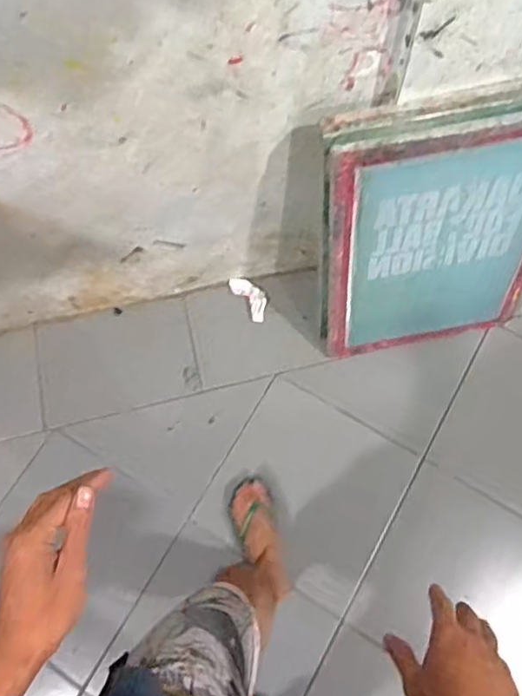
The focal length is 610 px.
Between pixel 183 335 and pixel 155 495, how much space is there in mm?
408

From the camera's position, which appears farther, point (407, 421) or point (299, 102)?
point (407, 421)

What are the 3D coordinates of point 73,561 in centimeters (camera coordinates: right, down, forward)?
(-14.8, 16.5, 49.0)

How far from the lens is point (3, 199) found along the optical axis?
3.639 ft

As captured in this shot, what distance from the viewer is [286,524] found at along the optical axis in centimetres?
145.6

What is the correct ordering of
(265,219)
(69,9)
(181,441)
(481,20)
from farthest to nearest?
1. (181,441)
2. (265,219)
3. (481,20)
4. (69,9)

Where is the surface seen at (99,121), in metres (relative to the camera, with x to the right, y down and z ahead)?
(-0.269, -0.378, 0.974)

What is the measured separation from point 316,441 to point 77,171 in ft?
2.727

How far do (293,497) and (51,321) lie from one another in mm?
756

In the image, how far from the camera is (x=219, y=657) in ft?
2.331

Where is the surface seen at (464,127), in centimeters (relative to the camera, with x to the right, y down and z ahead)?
(34.2, -37.5, 99.9)

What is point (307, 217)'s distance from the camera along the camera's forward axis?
1404 mm

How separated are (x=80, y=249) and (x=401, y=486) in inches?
36.05

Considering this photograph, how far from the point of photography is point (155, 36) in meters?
0.835

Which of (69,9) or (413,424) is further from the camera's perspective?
(413,424)

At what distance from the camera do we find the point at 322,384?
59.96 inches

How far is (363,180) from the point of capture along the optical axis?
1.031 m

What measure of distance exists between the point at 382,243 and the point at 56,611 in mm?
913

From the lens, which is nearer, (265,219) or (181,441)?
(265,219)

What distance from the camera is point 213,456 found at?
150.7 cm

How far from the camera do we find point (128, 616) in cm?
137.2

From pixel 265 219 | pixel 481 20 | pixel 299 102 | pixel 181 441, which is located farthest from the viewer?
pixel 181 441

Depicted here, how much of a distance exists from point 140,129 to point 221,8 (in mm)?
278
